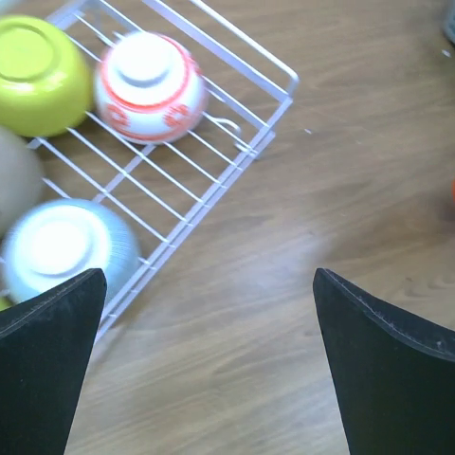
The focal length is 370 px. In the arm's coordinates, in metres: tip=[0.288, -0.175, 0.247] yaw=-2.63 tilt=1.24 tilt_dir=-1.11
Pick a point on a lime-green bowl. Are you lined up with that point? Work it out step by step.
Lime-green bowl: pixel (28, 73)
Going straight down, the gripper lands at: (187, 334)
Offset right in the picture ~ -0.147 m
Offset up in the picture ~ 0.205 m
Picture right, in the arm's axes = (cos(yaw), sin(yaw)) = (cos(-2.63), sin(-2.63)) = (-0.872, -0.490)
Picture up, in the arm's axes = (-sin(yaw), cos(yaw)) = (0.490, -0.872)
Move = offset right * picture right + offset up * picture up = -0.147 * (-0.872, -0.490) + 0.205 * (0.490, -0.872) = (0.229, -0.107) m
Target = tip + move = (0.288, -0.175) + (0.229, -0.107) = (0.517, -0.282) m
Distance to move = sqrt(0.229**2 + (-0.107)**2) = 0.253 m
Lined up (within 0.02 m)? 0.253 >= 0.02, so no
